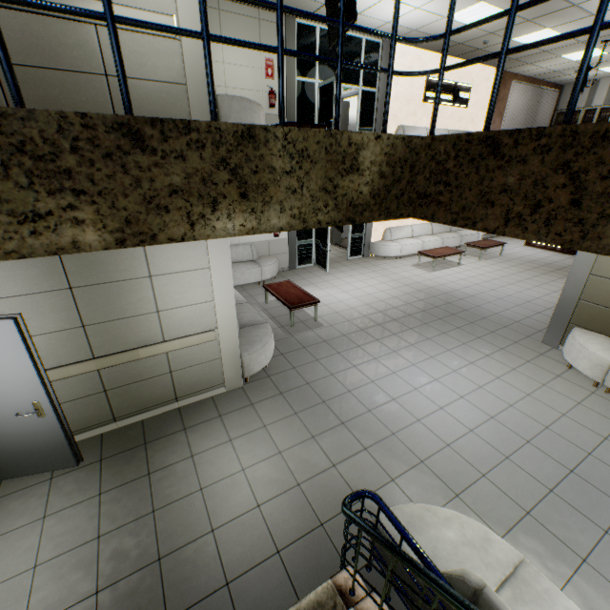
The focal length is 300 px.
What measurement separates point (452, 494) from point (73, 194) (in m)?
4.29

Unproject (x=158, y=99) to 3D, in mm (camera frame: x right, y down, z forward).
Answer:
(-1532, -2151, 3193)

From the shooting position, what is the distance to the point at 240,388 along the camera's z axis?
5066 mm

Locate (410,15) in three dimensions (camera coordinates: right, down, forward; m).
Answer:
(2.66, -7.32, 7.71)

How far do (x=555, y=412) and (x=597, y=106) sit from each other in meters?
15.9

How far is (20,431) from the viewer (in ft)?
11.0

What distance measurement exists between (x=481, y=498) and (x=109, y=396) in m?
4.76

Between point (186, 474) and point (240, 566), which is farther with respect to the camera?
point (186, 474)

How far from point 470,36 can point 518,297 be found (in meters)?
7.76

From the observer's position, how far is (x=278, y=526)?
3.15 metres

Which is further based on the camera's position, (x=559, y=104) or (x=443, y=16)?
(x=559, y=104)

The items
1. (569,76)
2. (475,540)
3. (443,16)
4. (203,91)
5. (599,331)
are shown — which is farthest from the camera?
(569,76)

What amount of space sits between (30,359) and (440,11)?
35.5 feet

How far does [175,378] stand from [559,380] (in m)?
6.39

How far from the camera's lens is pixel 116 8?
9.06 ft

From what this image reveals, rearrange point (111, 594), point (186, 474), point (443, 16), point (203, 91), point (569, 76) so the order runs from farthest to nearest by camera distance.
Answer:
point (569, 76)
point (443, 16)
point (186, 474)
point (203, 91)
point (111, 594)

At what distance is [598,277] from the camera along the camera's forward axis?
5.46 meters

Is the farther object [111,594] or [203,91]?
[203,91]

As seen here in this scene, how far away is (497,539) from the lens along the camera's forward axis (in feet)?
8.25

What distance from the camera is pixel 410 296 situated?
8.60 meters

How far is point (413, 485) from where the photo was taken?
11.7ft

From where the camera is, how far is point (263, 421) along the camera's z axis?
4418 millimetres

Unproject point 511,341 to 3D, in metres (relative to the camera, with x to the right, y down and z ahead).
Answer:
(4.38, 0.78, 6.48)
